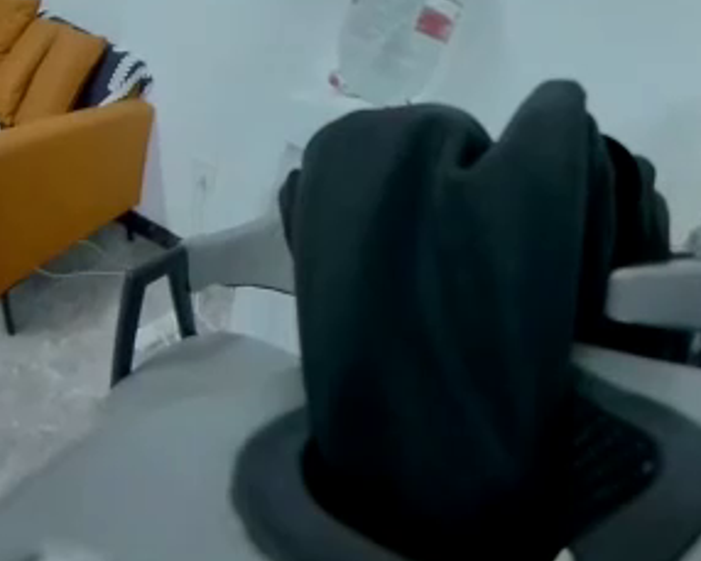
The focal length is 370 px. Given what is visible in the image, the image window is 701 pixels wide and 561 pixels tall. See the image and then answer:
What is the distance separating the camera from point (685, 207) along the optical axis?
3.102 feet

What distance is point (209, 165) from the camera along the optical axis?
119.7 centimetres

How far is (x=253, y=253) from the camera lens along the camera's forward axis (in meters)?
0.705

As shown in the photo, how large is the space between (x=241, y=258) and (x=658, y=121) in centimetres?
120.9

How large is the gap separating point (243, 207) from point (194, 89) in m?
0.410

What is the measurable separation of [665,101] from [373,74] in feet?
2.997

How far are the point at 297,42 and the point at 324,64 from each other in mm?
104

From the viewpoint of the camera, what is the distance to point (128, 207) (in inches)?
51.14

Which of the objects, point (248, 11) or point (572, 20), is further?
point (248, 11)

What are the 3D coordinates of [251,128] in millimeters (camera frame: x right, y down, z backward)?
(-322, -446, -1092)

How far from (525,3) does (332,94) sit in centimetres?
59.1

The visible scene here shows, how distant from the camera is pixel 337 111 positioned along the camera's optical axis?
0.731 meters

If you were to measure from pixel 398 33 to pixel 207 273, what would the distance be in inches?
23.59

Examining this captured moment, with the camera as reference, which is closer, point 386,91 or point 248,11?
point 386,91

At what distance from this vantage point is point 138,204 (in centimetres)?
136.2

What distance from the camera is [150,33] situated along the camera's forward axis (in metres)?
0.988

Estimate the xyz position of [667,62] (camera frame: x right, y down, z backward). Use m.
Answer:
(0.924, -0.596, -0.691)

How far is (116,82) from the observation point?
1.015m

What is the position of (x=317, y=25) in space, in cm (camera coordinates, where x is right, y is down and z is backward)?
(-12.7, -68.3, -87.5)

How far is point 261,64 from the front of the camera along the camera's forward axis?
0.974m

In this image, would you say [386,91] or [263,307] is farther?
[263,307]
